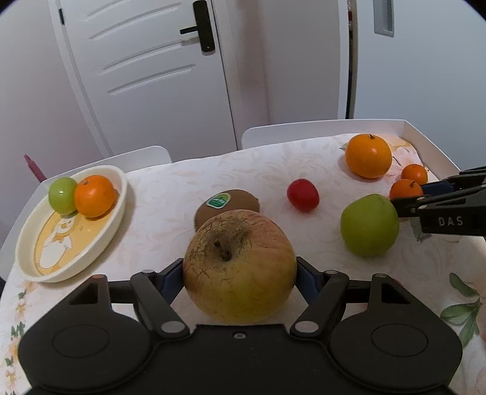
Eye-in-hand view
Scanning the image column by column from left to right, which do you reach first, the kiwi or the green apple near <369, 225>? the kiwi
With a barrier placed midway between the mandarin near <95, 196> and the green apple near <369, 225>, which side of it in the image, right or left, would the arm reach to grab the mandarin near <95, 196>? left
After a 90-degree clockwise rotation of the image, is the small red fruit near <303, 194> positioned below or above the kiwi? below
Would the small green fruit near <62, 196> lead if the small green fruit near <62, 196> and the green apple near <369, 225> got reeled in toward the camera together? no
Suppose the image is mirrored so that its left and right trade places. Is the cream plate near <118, 210> then on the left or right side? right
If objects in the photo were listed from top to bottom, which of the small green fruit near <62, 196> or the large yellow-brown apple near <240, 267> would come later? the large yellow-brown apple
